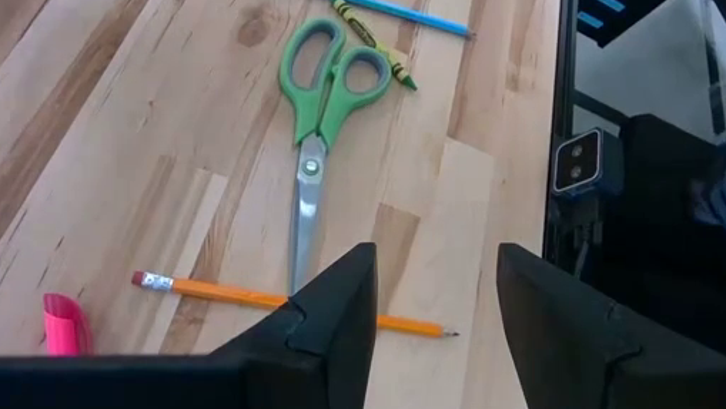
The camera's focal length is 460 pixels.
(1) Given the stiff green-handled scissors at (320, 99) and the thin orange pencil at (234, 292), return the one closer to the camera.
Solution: thin orange pencil
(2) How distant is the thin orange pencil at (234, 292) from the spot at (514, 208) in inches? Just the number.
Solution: 8.2
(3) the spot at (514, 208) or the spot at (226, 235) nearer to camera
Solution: spot at (226, 235)
